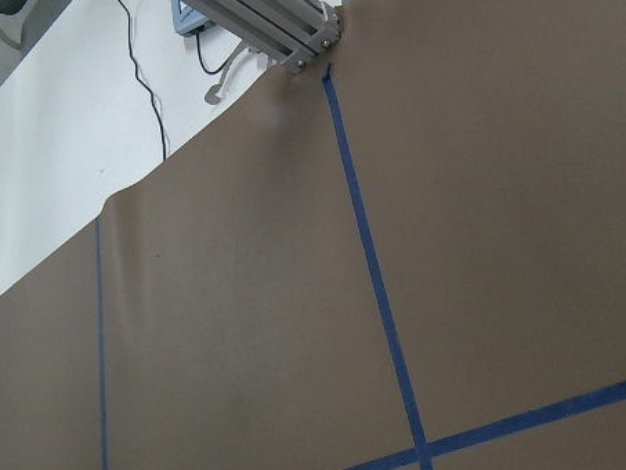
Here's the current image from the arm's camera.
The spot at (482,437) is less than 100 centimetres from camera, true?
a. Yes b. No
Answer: a.
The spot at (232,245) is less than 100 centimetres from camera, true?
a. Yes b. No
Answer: a.
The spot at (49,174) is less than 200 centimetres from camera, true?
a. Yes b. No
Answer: a.
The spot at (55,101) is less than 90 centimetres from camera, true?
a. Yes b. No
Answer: b.
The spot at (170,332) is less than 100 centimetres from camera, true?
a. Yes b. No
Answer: a.
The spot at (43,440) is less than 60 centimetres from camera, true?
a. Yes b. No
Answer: b.
